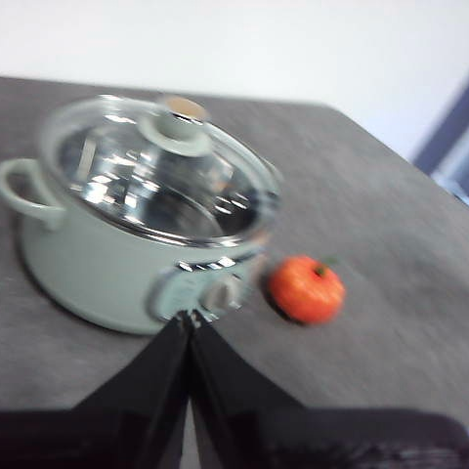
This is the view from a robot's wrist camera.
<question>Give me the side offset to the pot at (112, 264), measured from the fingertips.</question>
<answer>Left 61 mm.</answer>
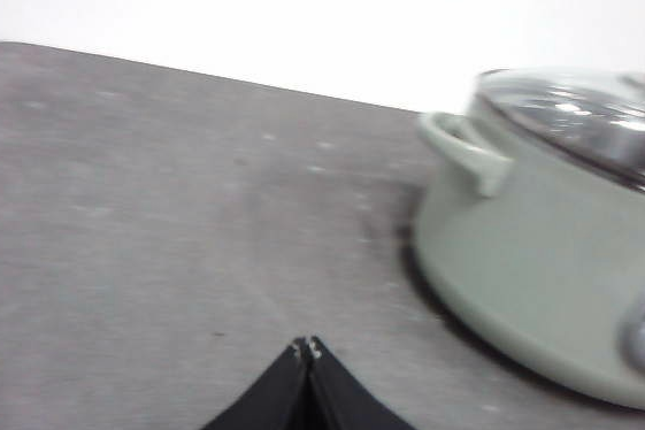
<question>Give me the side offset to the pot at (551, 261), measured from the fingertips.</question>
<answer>Right 132 mm.</answer>
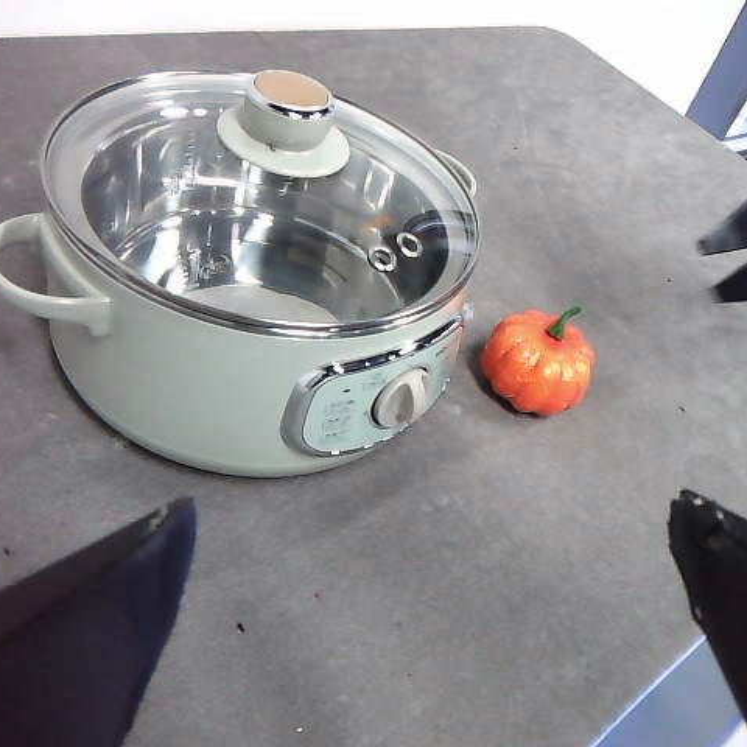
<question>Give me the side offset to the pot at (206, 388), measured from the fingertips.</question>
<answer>Left 115 mm.</answer>
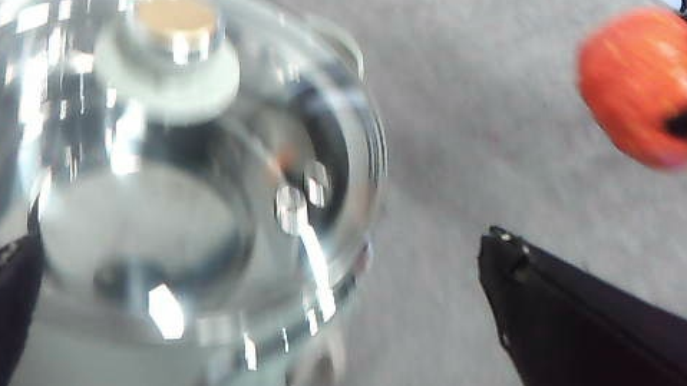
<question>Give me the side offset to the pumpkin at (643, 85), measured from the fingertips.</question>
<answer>Right 196 mm.</answer>
